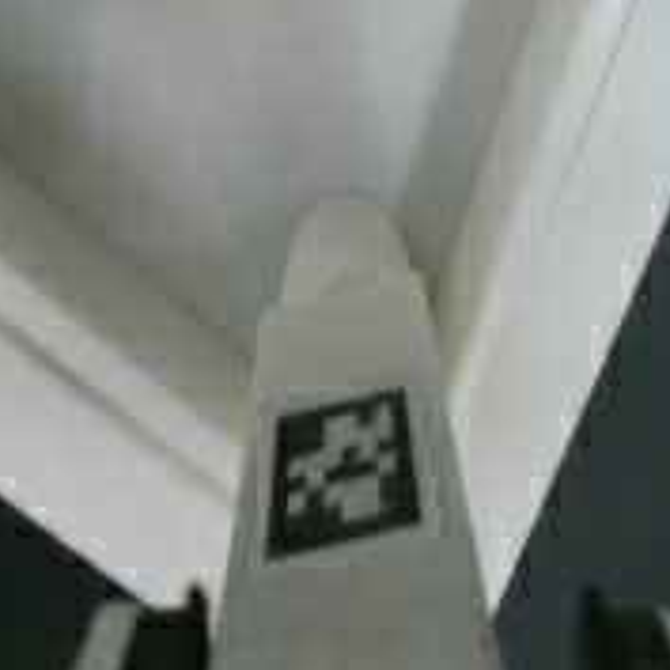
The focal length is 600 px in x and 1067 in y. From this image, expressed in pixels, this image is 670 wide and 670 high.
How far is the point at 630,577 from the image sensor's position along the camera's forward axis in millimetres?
171

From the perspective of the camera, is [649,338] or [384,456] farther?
[649,338]

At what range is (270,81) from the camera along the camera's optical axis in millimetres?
138

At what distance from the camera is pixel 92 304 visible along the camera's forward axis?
0.131 m

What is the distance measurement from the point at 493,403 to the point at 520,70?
0.044 meters

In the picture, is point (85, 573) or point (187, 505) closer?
point (187, 505)

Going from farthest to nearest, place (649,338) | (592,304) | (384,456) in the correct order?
(649,338) > (592,304) > (384,456)

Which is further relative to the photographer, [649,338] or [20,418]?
[649,338]

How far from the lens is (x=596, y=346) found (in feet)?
0.413

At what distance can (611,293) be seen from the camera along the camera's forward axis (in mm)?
123

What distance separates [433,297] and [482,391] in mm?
26

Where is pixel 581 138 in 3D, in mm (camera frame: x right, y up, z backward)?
(48, 22, -116)

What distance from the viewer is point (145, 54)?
5.38 inches

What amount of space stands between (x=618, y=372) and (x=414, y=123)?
68mm

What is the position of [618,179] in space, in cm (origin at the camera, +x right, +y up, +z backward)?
(5.7, 1.7, -11.8)

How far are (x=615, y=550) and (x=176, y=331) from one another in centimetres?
12.6

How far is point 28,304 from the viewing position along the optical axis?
123mm

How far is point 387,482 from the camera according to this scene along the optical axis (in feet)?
0.264

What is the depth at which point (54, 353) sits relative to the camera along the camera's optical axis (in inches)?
4.93

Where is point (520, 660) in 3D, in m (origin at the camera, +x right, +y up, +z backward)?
(0.055, -0.054, -0.177)

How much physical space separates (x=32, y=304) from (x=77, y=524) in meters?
0.029

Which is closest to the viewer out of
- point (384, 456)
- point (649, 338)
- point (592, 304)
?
point (384, 456)

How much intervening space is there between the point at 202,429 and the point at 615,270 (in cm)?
8.9
